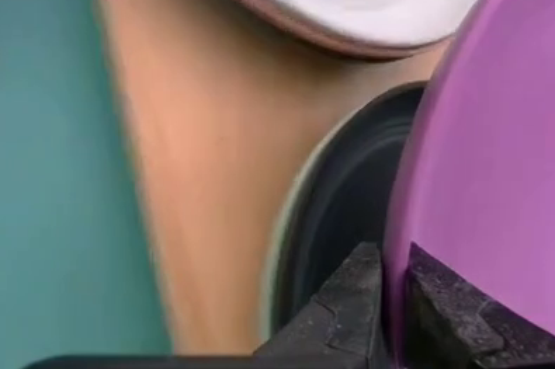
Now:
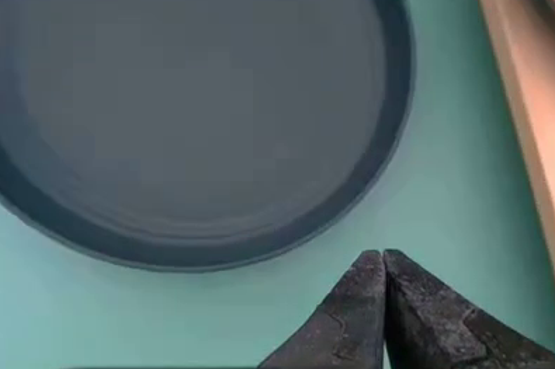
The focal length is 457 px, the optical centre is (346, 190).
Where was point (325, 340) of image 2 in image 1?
on the gripper
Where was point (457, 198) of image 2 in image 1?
[29, 163]
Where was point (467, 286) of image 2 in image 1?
[34, 292]
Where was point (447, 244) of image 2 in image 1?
[2, 230]
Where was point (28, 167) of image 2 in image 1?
out of view
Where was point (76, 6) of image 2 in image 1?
out of view
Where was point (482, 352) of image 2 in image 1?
on the gripper
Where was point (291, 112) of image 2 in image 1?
out of view
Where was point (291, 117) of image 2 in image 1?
out of view
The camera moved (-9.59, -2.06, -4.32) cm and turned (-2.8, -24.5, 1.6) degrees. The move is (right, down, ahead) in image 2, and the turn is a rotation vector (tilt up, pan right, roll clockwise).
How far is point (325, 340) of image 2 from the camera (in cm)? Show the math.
Match in image 1: it moves with the camera, so can't triangulate
Depth by eye ~ 6.2 cm
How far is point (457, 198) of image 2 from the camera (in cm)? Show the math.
Match in image 1: (29, 163)
Lens distortion: small
Without the rotation = (29, 163) rotated by (2.8, 24.5, -1.6) degrees = (262, 152)
Shift in x = 262 - 457 = -195 px
Pixels from centre = 262 - 346 = -84 px
Depth = (focal length * move right - pixels from centre * move ahead) / shift = (457 * (-9.59) - (-84) * (-4.32)) / (-195) = (-4382.63 - 362.88) / (-195) = -4745.51 / (-195) = 24.3 cm
